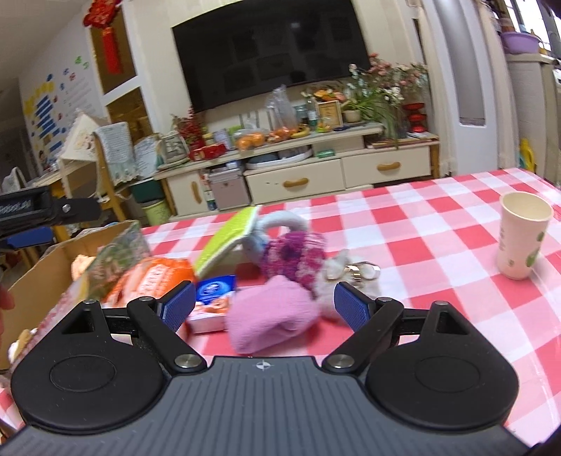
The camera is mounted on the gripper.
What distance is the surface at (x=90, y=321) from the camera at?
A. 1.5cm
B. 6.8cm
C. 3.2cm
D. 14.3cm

B. 6.8cm

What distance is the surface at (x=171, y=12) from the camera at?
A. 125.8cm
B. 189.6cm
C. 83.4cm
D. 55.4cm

A. 125.8cm

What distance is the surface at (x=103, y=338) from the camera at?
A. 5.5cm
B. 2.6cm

A. 5.5cm

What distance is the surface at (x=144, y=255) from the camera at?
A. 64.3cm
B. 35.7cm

B. 35.7cm

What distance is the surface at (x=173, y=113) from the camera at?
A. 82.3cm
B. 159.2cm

B. 159.2cm

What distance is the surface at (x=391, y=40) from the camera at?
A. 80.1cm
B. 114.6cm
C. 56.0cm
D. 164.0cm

B. 114.6cm

